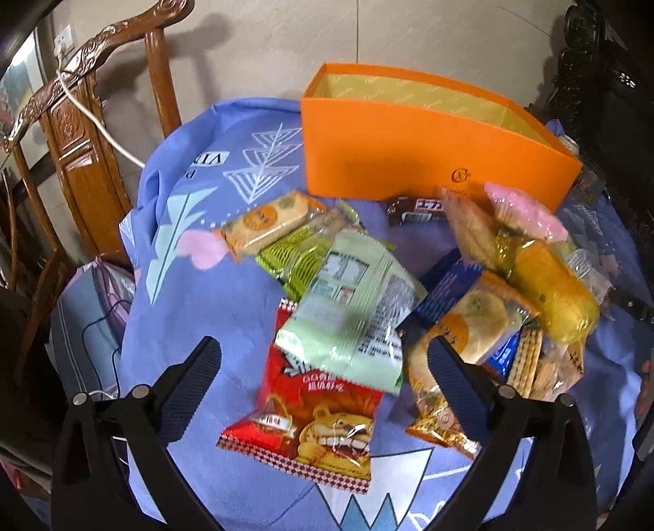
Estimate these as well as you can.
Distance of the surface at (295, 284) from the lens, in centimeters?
~19.6 cm

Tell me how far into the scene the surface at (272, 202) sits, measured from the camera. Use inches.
~9.3 in

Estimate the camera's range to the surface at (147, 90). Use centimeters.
~33.2 cm

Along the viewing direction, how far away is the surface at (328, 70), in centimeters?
~29.9 cm

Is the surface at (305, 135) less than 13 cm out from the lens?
no

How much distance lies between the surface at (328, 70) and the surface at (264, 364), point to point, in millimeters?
~400 mm

